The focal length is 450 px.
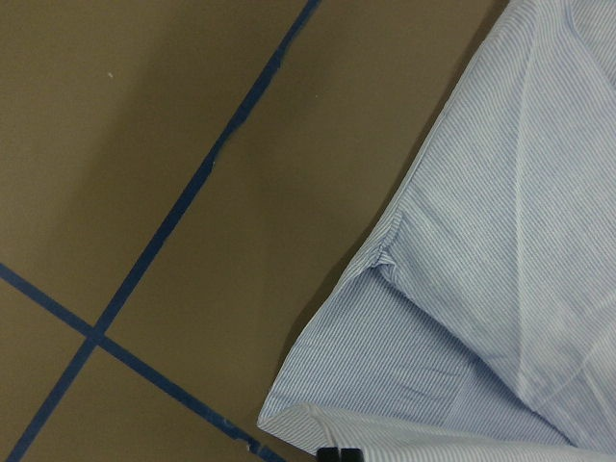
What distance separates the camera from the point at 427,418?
330mm

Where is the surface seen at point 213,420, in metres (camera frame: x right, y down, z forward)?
(-0.073, 0.142, 0.342)

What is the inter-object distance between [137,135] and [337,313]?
20.0cm

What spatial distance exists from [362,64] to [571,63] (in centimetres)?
14.6

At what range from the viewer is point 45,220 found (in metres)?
0.343

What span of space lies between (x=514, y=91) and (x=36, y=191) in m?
0.361

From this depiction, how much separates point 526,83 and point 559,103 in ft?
0.093

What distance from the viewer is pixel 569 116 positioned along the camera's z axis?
1.040ft

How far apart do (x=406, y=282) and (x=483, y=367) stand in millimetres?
84

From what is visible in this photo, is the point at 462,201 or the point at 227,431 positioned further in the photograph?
the point at 227,431

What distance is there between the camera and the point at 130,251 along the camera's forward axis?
0.342 meters

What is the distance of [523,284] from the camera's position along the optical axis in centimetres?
32.2

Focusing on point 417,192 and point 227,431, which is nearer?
point 417,192

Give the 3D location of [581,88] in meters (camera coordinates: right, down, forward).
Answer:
(0.193, -0.103, 0.315)

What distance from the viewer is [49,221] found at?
343mm

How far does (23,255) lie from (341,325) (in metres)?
0.249

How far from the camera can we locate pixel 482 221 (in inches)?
12.63

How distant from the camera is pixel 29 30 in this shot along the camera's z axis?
0.336m

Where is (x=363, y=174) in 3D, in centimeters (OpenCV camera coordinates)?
(4.1, -4.4, 33.3)

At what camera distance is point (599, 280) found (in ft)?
1.050
